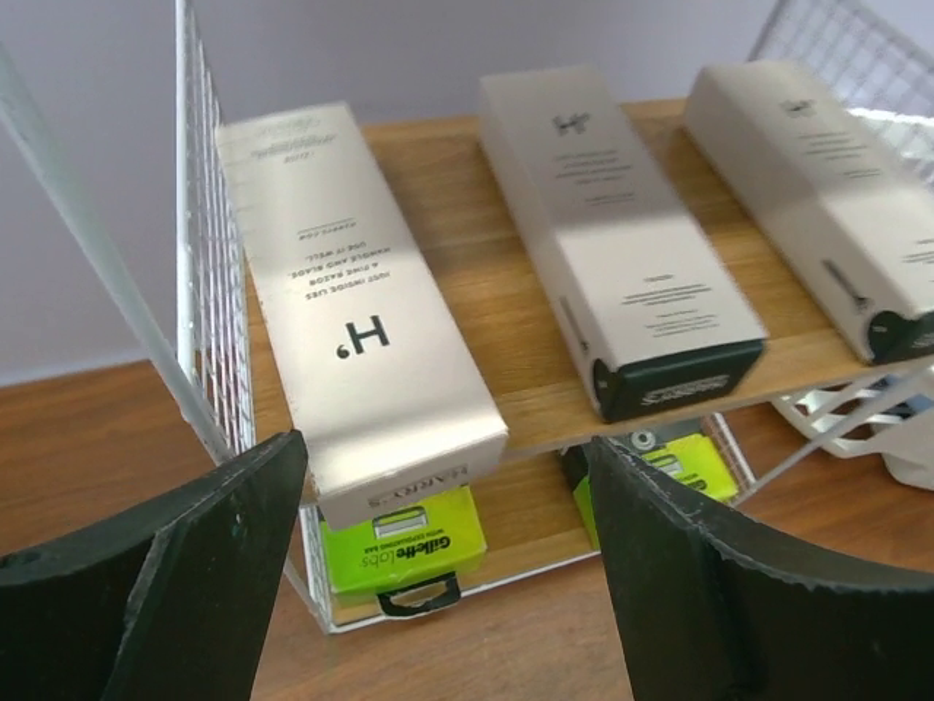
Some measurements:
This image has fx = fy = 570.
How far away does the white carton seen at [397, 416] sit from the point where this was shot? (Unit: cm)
about 16.1 cm

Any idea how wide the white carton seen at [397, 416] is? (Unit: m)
about 0.055 m

